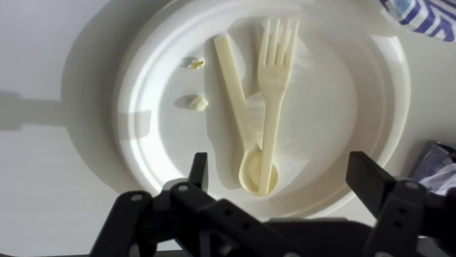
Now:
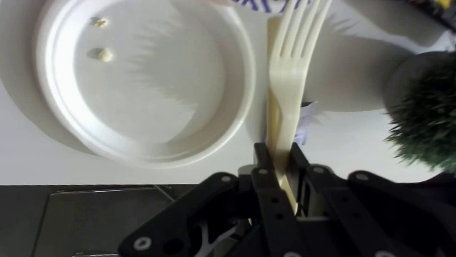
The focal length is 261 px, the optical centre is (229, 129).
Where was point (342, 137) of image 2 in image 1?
out of view
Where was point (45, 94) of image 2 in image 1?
[125, 156]
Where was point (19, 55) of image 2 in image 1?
[91, 110]
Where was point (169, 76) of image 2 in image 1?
[280, 124]
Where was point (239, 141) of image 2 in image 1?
hidden
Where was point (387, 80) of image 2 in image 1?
out of view
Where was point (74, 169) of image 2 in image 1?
hidden
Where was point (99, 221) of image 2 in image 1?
hidden
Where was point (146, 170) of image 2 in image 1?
hidden
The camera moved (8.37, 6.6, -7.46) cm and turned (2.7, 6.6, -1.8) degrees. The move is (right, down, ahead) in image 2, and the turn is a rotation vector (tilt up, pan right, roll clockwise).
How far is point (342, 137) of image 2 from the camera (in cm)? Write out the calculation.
Match in image 1: out of view, so can't triangulate
Depth by eye ≈ 36.2 cm
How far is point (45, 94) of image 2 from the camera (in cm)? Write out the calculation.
Match in image 1: (125, 156)
Lens distortion: small
With the camera's turn undone = (125, 156) rotated by (-2.7, -6.6, 1.8) degrees = (86, 166)
Shift in y = 166 - 94 = 72 px
Pixels from centre = 166 - 129 = 37 px
Depth = (focal length · move down - pixels from centre · move ahead) / shift = (261 · 6.6 - 37 · (-7.46)) / 72 = (1722.6 - (-276.02)) / 72 = 1998.62 / 72 = 27.8 cm
